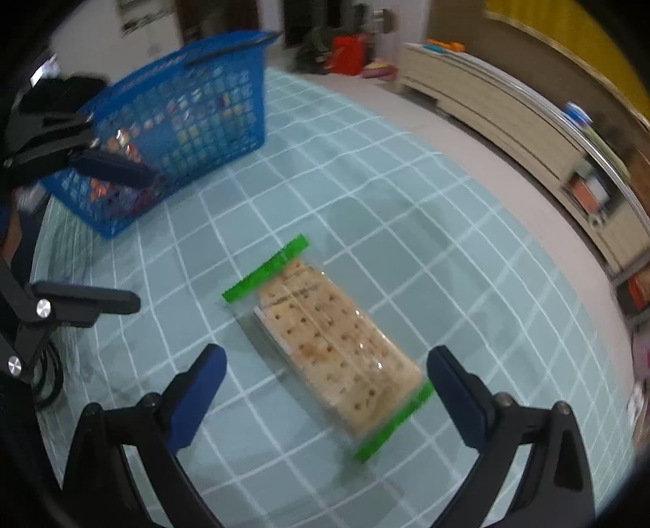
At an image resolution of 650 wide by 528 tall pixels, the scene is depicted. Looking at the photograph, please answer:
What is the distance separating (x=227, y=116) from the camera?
18.2cm

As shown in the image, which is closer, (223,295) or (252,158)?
(223,295)

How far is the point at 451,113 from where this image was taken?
3.449 feet

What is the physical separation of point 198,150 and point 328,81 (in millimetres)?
1637

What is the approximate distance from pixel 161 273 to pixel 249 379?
117 mm

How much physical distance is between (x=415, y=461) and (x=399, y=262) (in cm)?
13.9

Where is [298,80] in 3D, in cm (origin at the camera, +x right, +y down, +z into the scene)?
(-5.0, -35.2, 34.4)

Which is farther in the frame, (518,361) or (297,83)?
(297,83)

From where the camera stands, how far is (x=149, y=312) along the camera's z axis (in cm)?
15.9

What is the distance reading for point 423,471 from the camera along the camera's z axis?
111mm

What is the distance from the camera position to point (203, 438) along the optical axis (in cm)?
12.1

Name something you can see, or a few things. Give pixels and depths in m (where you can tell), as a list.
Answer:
- red bag (345,53)
- mat (406,211): 0.198 m

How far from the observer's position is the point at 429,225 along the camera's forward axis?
0.631 ft

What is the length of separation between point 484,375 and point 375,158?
0.218m

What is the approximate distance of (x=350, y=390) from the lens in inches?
5.06

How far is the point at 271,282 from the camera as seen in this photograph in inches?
6.22

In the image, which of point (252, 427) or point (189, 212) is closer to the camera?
point (252, 427)

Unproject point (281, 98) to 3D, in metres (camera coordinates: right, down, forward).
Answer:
(-0.070, -0.273, 0.306)
